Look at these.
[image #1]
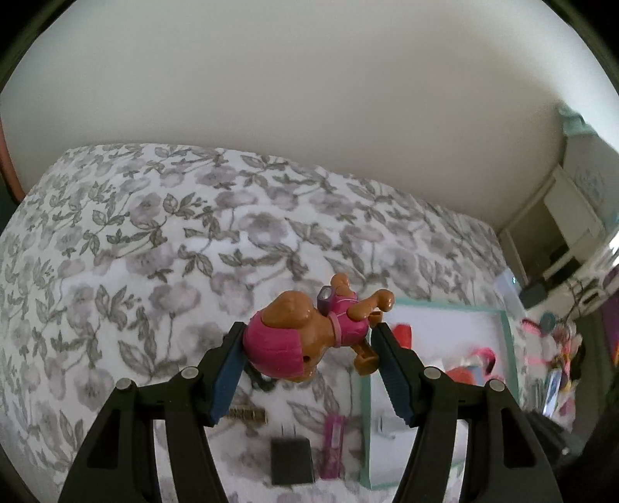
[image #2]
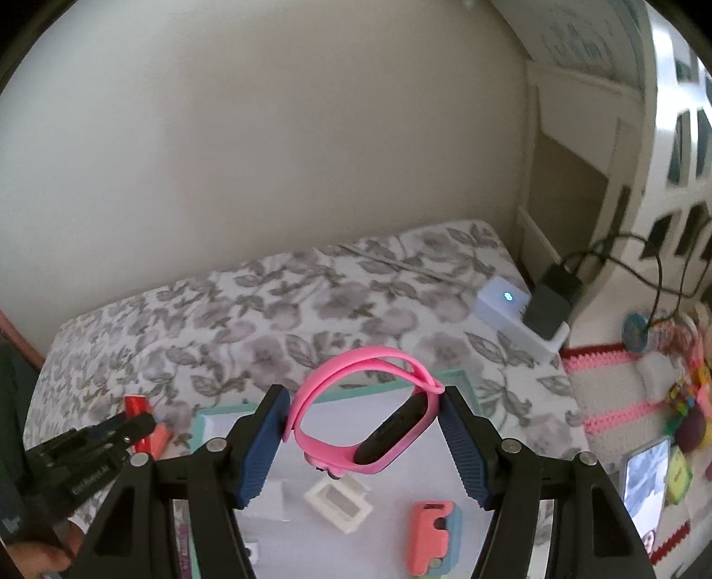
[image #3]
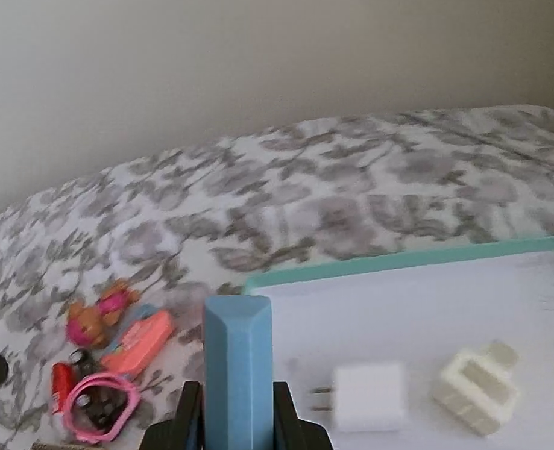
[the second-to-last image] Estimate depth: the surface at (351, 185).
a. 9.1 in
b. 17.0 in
b.
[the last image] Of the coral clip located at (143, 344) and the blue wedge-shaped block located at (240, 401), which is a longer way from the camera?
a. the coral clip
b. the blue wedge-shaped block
a.
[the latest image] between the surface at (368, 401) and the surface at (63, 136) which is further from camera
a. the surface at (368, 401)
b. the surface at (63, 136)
b.
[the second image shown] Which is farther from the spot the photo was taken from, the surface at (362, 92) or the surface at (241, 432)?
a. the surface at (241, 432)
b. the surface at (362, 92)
b.
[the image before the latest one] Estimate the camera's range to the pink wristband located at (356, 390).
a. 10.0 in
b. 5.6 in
a.
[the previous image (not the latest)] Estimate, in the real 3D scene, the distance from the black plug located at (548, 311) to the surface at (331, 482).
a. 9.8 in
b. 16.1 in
a.
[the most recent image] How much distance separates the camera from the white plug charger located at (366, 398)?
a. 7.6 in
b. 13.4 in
a.
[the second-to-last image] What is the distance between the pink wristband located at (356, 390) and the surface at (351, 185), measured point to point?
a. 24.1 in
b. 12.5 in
b.
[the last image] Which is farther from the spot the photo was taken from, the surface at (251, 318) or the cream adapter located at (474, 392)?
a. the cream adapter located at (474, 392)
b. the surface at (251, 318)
a.
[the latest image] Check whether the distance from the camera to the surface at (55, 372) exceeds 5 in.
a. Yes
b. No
a.
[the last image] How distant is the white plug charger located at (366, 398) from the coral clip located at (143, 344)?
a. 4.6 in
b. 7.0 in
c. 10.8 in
b.
